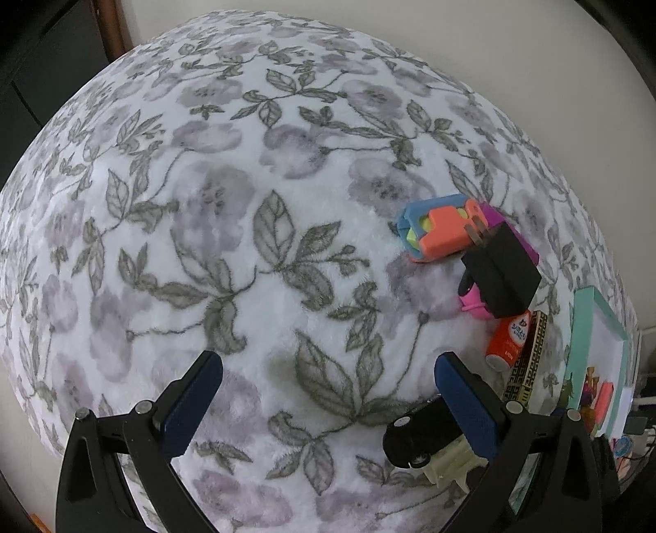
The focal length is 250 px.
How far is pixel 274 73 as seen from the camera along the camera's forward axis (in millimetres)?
196

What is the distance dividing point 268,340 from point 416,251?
108mm

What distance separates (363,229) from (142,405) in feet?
0.508

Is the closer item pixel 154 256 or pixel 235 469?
pixel 235 469

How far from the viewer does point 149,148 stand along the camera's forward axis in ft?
0.513

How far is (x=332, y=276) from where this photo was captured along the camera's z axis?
15.3 centimetres

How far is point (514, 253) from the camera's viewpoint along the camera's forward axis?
127 mm

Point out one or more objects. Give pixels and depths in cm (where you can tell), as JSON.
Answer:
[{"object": "tray", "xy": [581, 340]}, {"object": "toy car", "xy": [417, 436], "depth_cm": 11.6}]

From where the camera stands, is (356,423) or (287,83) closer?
(356,423)

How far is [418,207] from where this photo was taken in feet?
0.505

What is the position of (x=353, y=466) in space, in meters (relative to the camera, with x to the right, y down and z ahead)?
(0.016, 0.116, 0.127)

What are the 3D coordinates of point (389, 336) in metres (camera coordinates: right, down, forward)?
(0.038, 0.034, 0.150)

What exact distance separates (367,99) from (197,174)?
0.175 meters

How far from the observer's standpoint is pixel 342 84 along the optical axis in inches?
7.93

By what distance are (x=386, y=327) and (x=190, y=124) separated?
0.756ft

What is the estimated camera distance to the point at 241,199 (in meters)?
0.155

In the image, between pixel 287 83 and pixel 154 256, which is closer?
pixel 154 256

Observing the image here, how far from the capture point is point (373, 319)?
0.495ft
